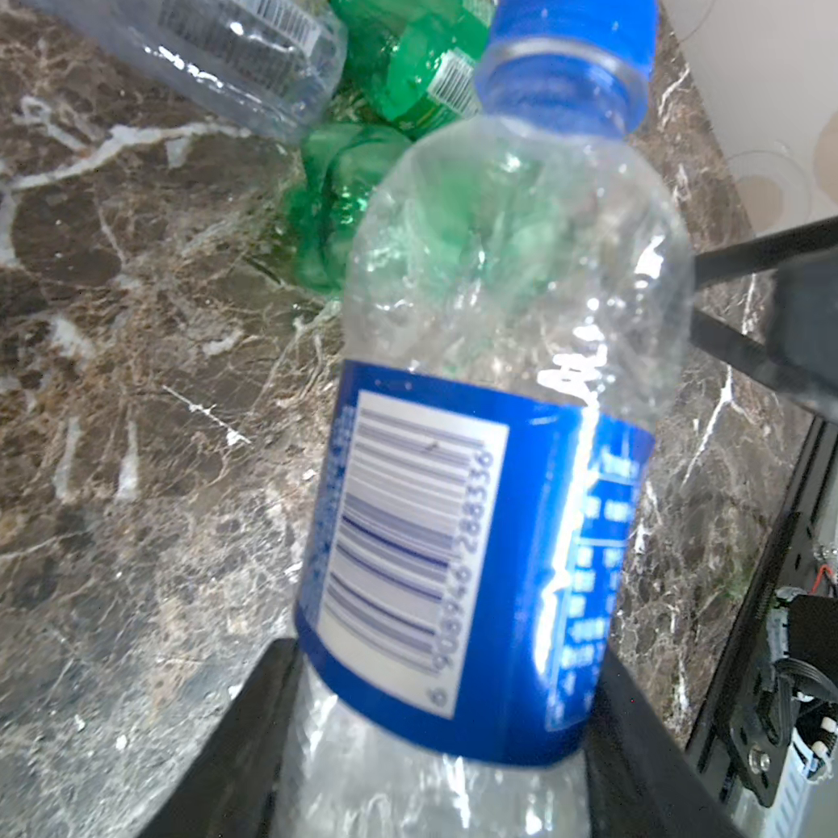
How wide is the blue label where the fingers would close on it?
4.2 centimeters
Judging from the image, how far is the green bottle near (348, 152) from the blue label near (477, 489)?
14.7 centimeters
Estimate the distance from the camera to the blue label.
6.5 centimeters
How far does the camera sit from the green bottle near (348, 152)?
18.4 centimeters
